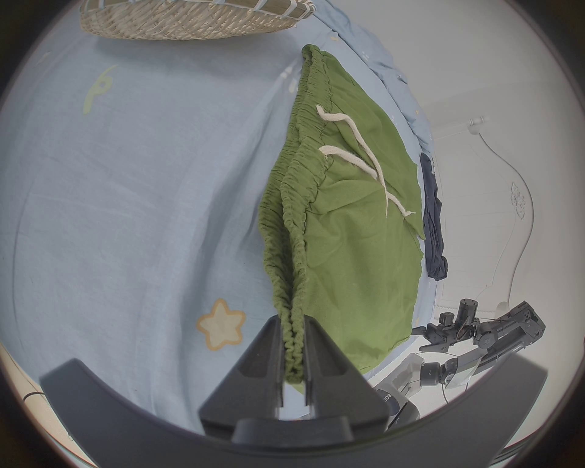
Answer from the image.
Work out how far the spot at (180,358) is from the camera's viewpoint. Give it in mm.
~73 millimeters
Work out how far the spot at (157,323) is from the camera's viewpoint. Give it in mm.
~69 millimeters
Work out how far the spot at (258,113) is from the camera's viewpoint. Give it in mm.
~113 millimeters
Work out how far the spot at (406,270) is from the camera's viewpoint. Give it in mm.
~281 millimeters
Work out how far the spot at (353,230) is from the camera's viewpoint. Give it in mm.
~139 millimeters
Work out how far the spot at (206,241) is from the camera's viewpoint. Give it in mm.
~92 millimeters
